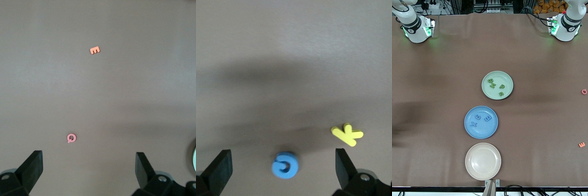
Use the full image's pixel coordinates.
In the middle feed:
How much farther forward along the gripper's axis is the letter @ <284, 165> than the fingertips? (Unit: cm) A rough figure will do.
5
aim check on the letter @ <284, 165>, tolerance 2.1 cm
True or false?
false
